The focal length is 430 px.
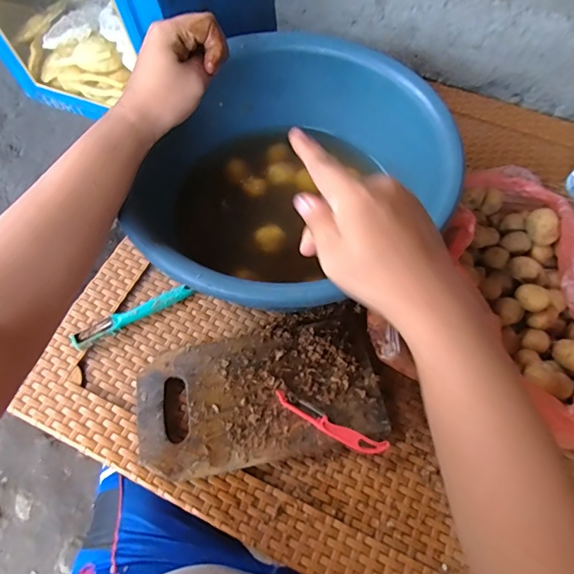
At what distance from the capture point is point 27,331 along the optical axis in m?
0.350

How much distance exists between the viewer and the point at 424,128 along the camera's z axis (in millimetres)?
508

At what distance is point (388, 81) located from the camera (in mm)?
543

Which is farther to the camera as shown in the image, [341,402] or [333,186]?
[341,402]

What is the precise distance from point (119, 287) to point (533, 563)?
1.764 ft

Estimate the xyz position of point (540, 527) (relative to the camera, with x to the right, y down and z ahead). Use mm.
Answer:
(154, 146, 259)

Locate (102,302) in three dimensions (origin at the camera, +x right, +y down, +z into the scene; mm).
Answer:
(-253, 21, 585)

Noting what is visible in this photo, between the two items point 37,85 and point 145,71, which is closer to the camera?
point 145,71

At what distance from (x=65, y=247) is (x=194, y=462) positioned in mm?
264

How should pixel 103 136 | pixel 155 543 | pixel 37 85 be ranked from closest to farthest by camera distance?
pixel 103 136 < pixel 155 543 < pixel 37 85

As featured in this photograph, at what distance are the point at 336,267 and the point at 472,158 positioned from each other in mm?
549

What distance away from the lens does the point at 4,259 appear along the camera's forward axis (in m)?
0.347

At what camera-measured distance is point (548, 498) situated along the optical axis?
0.863ft

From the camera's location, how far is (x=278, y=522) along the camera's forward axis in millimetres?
456

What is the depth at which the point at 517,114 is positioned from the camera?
77.5cm

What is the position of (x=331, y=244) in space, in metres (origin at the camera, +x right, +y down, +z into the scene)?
(0.031, -0.030, 0.301)

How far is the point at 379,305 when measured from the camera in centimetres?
29.5

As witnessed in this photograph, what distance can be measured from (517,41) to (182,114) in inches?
24.15

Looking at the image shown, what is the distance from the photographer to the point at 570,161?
2.324 ft

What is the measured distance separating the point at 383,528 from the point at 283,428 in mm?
149

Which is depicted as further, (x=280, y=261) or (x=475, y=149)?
(x=475, y=149)

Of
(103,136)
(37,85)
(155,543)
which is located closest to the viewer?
(103,136)

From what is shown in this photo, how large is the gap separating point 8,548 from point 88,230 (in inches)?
44.52
